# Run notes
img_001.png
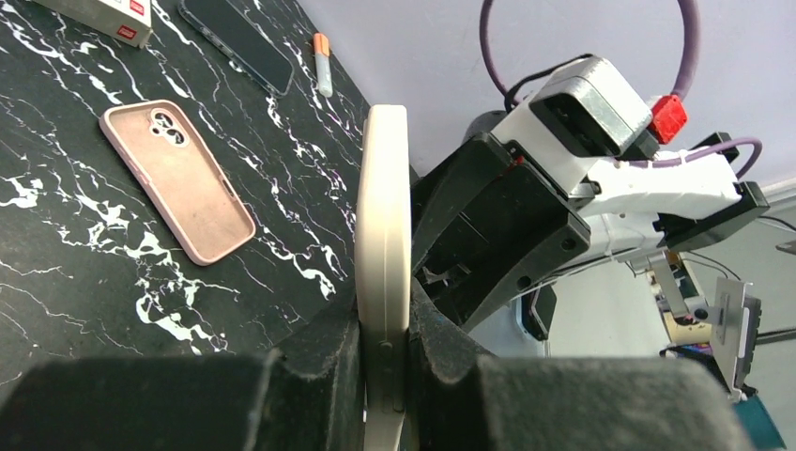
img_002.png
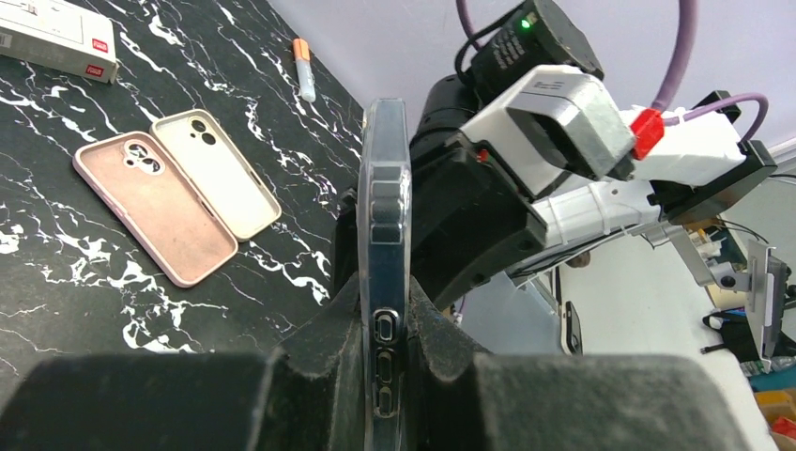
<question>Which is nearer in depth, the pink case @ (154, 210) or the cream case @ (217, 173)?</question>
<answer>the pink case</answer>
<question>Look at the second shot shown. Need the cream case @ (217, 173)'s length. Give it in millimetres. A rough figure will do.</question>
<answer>153 millimeters</answer>
